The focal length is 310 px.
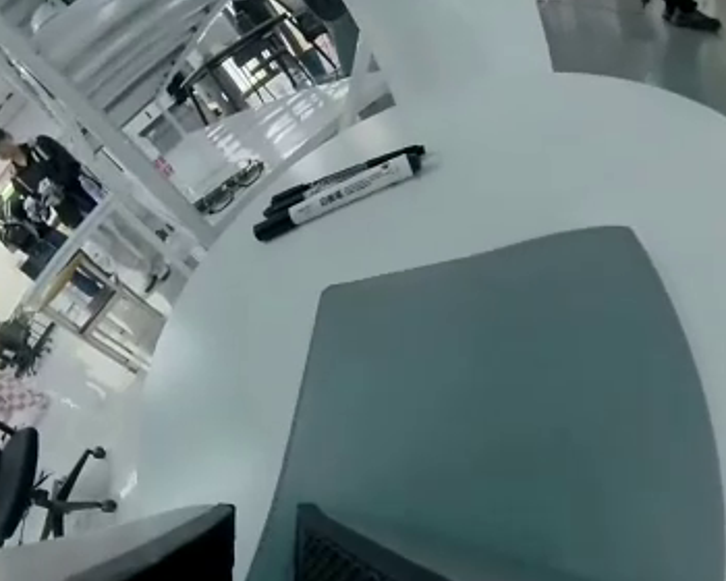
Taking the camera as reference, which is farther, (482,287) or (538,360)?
(482,287)

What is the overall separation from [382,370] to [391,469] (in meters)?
0.04

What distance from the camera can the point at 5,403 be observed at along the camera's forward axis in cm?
133.1

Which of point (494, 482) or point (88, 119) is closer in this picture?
point (494, 482)

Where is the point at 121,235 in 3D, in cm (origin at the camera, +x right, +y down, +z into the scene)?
(-167.5, -46.8, 181.4)

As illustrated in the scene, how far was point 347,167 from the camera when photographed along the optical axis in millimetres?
302

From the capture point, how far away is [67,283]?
3.576 ft

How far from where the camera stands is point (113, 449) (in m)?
1.15

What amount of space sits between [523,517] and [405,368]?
0.08m

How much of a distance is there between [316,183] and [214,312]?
0.15 metres

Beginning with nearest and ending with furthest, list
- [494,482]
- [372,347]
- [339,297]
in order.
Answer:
1. [494,482]
2. [372,347]
3. [339,297]

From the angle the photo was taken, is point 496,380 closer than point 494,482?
No

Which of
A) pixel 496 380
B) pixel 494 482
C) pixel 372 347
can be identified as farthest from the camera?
pixel 372 347

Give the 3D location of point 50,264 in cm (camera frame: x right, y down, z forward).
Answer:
(-157.9, -21.6, 112.5)

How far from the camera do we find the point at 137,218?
1.53m

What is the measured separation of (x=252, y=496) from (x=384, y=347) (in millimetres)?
97

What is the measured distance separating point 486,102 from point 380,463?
31.0 cm

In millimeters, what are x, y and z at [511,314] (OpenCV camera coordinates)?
(69, 9, 147)

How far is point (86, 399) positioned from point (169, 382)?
2370mm

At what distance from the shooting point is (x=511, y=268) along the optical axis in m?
0.16

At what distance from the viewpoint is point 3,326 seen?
7.068ft

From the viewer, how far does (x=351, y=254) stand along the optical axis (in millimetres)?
216

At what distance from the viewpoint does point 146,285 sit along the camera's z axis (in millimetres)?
2223
